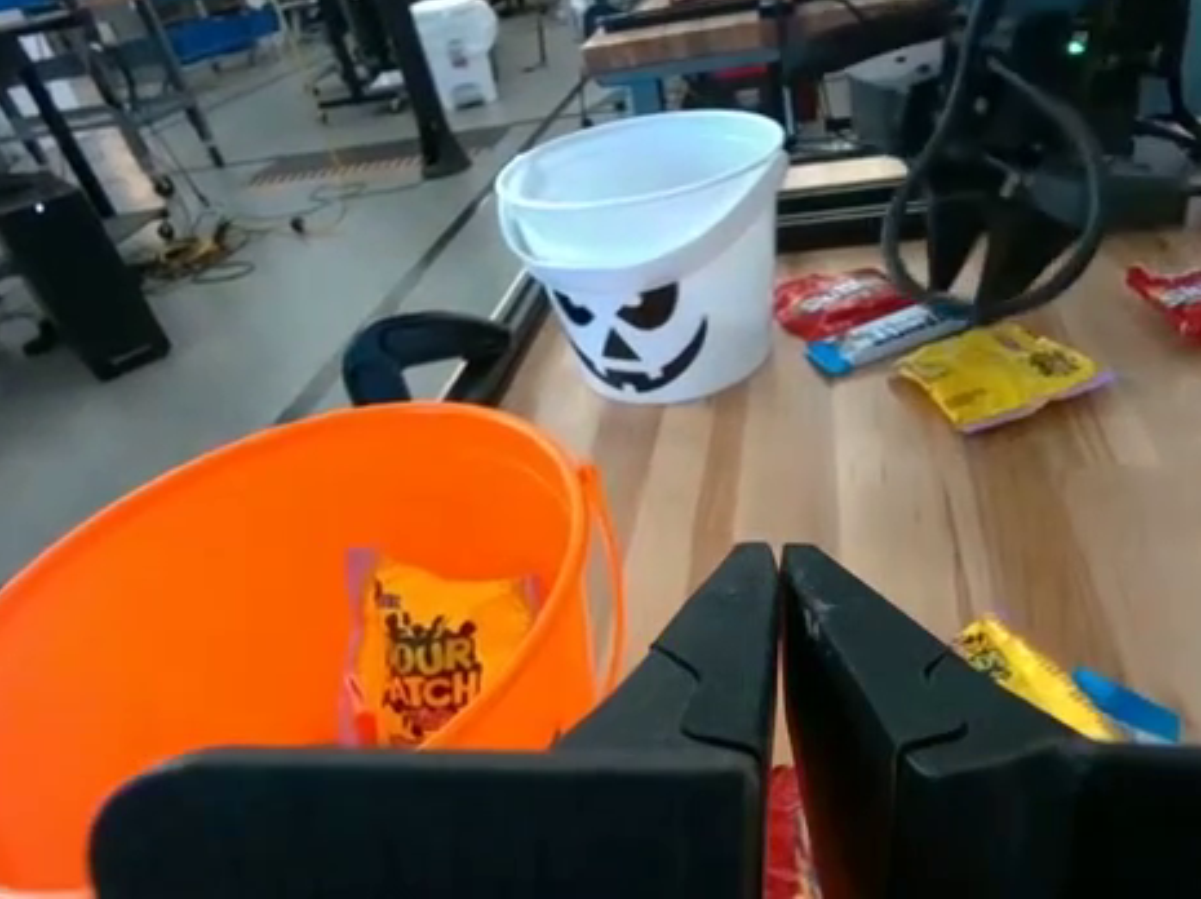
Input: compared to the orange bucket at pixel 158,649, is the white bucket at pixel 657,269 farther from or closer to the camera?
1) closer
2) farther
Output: 2
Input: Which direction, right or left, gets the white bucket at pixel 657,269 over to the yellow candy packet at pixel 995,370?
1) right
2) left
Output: 1
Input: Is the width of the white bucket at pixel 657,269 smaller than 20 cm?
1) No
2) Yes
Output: 2
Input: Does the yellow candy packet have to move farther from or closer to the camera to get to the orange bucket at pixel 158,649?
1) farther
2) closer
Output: 2
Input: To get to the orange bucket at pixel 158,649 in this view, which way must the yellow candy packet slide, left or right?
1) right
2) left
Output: 2
